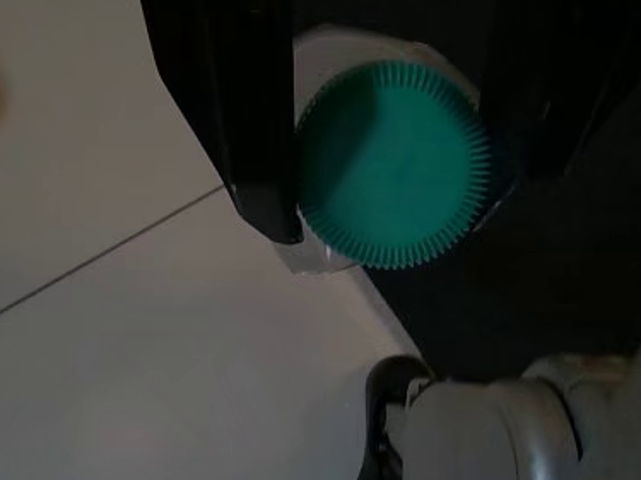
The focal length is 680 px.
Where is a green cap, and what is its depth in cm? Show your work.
Location: (390, 140)
Endpoints: (318, 91), (463, 236)
Apparent span = √((463 − 318)² + (236 − 91)²) = 205 px
True span ≈ 3.0 cm
Depth = focal length × true span ÷ apparent span = 680 × 3.0 ÷ 205 = 10.0 cm
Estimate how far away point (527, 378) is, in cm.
24.0
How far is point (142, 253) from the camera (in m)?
0.61
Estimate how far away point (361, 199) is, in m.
0.10
